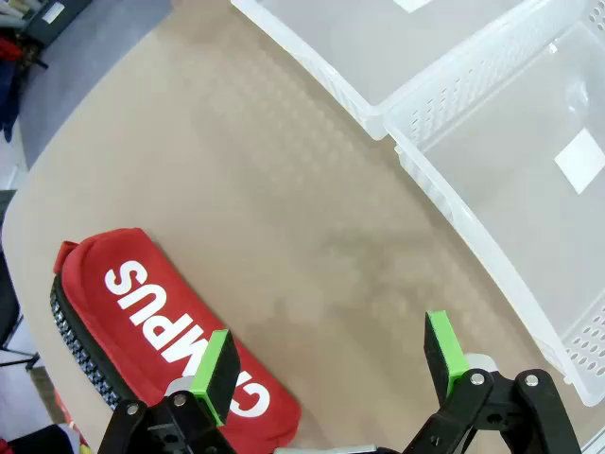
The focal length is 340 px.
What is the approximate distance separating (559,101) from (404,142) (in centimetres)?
17.9

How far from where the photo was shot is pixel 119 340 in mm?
191

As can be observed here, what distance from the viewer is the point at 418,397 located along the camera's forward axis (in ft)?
0.730

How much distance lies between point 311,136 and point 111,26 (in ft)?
7.068

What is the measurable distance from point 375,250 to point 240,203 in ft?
0.360

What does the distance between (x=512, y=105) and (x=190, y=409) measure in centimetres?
28.5

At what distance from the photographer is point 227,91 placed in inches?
10.99

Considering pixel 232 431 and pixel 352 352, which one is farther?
pixel 352 352

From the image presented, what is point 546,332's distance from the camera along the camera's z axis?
0.145 meters

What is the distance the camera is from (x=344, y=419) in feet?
0.761

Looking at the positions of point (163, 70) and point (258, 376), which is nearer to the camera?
point (258, 376)

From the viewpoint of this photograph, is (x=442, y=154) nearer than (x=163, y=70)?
Yes

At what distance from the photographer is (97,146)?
0.309 m

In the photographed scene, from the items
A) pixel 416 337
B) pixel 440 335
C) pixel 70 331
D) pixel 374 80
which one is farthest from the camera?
pixel 374 80

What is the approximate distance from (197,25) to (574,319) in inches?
17.10

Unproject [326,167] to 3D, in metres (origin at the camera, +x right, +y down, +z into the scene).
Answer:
(0.016, -0.049, 0.254)

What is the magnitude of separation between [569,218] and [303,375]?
0.237 m

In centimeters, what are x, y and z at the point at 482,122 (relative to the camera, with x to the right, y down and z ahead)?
(13.5, -8.4, 22.9)

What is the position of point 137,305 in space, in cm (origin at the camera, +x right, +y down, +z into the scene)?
(-12.1, 5.2, 22.4)

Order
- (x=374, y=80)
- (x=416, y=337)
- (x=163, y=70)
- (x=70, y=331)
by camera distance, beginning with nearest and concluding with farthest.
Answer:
(x=70, y=331), (x=416, y=337), (x=374, y=80), (x=163, y=70)

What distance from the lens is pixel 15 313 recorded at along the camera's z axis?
3.317 ft

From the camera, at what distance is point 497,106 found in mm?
227

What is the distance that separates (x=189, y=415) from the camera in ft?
0.283
